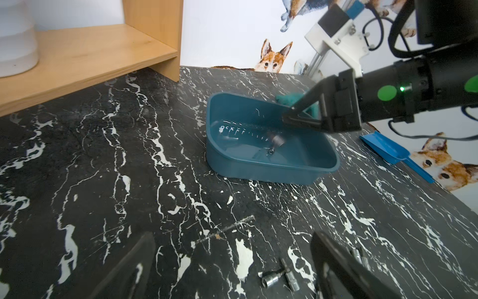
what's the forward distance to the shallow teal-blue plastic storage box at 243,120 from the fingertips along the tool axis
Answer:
I'd say 29.7 centimeters.
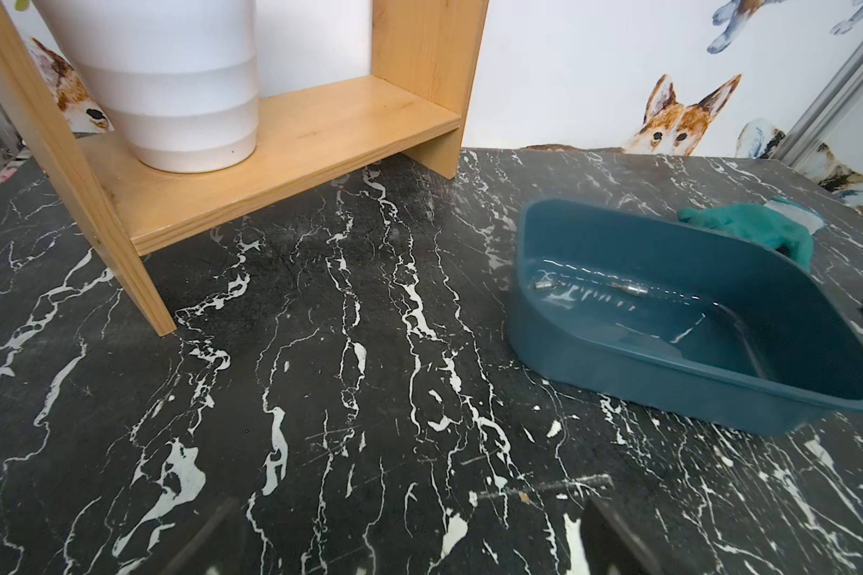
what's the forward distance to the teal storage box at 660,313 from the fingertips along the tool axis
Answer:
I'd say 23.8 centimeters.
